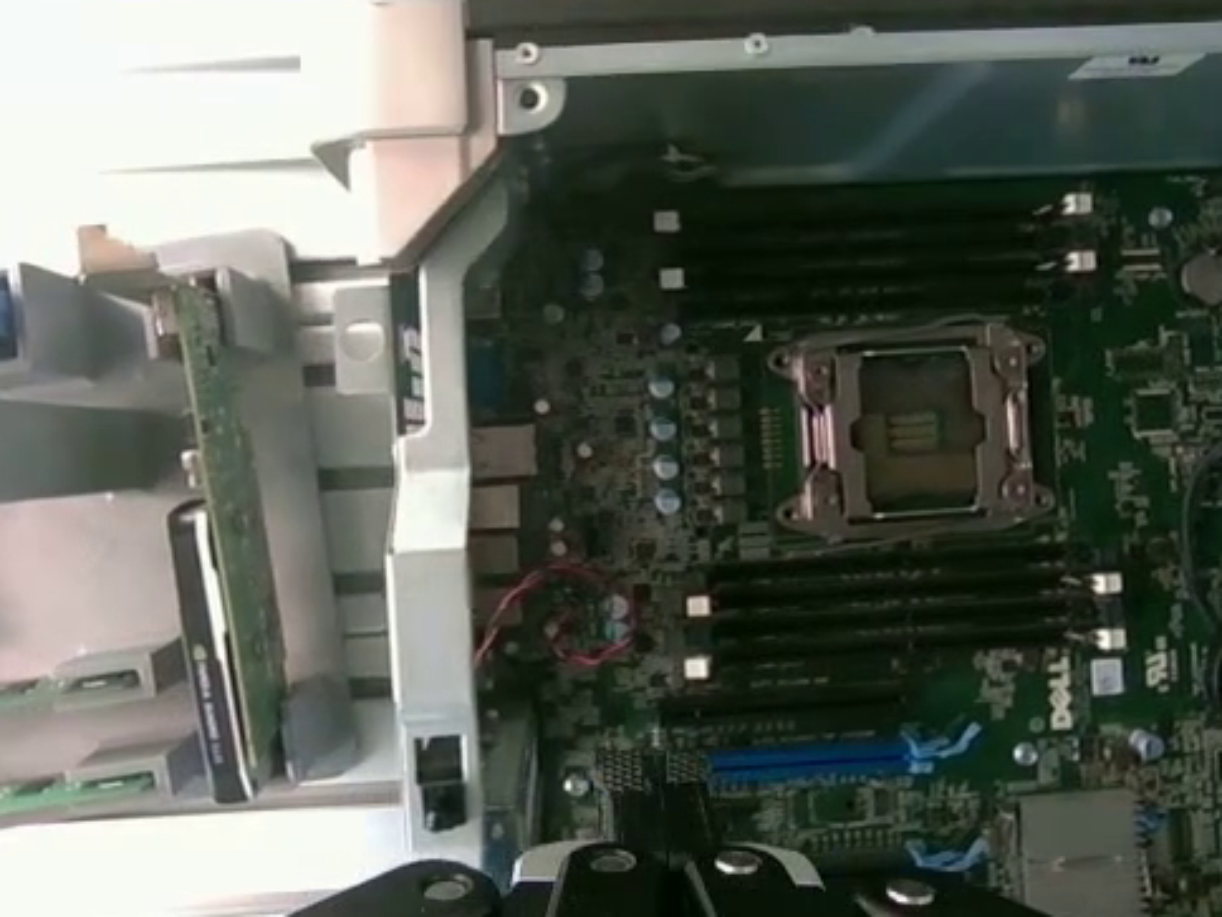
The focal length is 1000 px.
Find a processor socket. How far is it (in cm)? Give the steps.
Pixel: (915, 413)
Edge pixels: (801, 439), (1028, 424)
Apparent span = √((1028 - 801)² + (439 - 424)²) = 227 px
Actual span ≈ 8.3 cm
Distance from the camera = focal length · actual span / apparent span = 1000 · 8.3 / 227 = 36.6 cm
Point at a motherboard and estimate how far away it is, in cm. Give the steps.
Pixel: (836, 458)
Edge pixels: (884, 187), (887, 859)
Apparent span = √((887 - 884)² + (859 - 187)²) = 672 px
Actual span ≈ 24.5 cm
Distance from the camera = focal length · actual span / apparent span = 1000 · 24.5 / 672 = 36.5 cm
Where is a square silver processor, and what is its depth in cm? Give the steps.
Pixel: (1076, 837)
Edge pixels: (1022, 863), (1140, 854)
Apparent span = √((1140 - 1022)² + (863 - 854)²) = 118 px
Actual span ≈ 4.3 cm
Distance from the camera = focal length · actual span / apparent span = 1000 · 4.3 / 118 = 36.4 cm
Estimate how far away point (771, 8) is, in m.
0.215
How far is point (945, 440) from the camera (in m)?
0.360
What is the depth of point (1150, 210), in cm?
36.8
